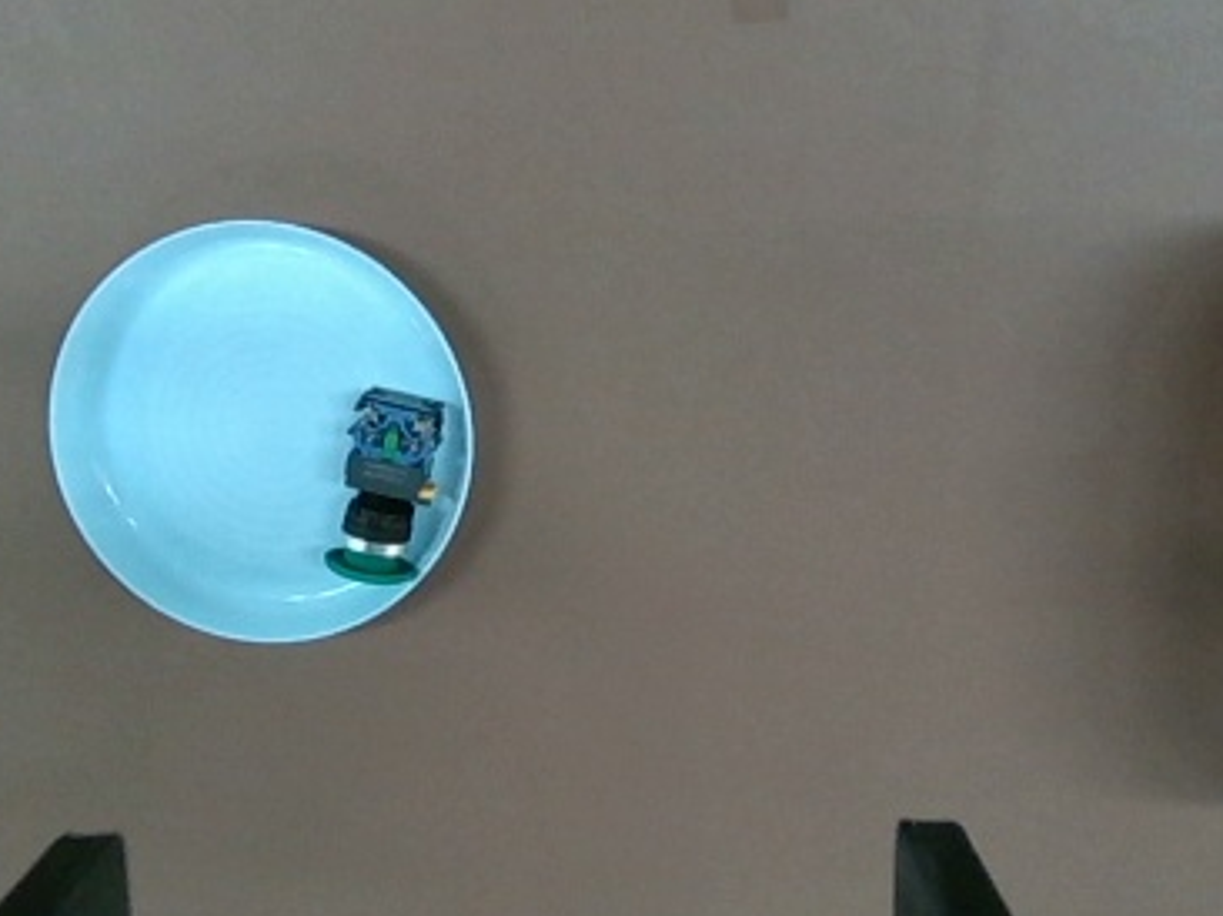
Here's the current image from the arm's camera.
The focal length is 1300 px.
Input: Please work out how wide the light blue plate is. In cm, please. Just the number.
Output: 18.3
